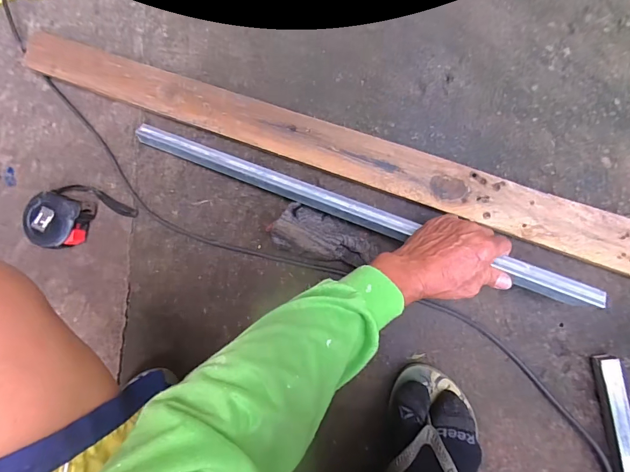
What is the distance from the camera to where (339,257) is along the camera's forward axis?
46.3cm

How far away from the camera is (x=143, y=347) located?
516 millimetres

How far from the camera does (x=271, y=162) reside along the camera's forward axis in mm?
509

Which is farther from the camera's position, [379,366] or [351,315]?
[379,366]

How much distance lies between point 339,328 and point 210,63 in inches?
17.00

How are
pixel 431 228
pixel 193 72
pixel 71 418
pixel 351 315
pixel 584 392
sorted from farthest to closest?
pixel 193 72 → pixel 584 392 → pixel 431 228 → pixel 351 315 → pixel 71 418

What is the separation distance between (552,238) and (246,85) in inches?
17.47

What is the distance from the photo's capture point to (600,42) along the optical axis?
45.4cm

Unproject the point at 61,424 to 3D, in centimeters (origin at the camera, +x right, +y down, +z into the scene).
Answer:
(-14.4, 10.7, 20.8)

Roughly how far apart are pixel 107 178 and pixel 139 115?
103 mm

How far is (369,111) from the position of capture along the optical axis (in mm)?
493

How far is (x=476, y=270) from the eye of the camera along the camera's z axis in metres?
0.364

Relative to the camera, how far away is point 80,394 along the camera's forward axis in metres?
0.222

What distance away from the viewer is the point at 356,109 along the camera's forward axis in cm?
49.6

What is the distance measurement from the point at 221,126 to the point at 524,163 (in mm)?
397

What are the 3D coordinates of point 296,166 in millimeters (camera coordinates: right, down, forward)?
(-25, -94, 503)

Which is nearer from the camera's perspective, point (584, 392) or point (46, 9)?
point (584, 392)

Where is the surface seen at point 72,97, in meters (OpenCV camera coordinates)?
(-0.372, -0.212, 0.562)

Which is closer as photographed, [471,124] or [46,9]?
[471,124]

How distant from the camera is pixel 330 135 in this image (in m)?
0.481

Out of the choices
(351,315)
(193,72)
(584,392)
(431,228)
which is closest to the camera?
(351,315)

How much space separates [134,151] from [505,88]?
516mm

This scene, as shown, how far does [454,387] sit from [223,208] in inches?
14.79
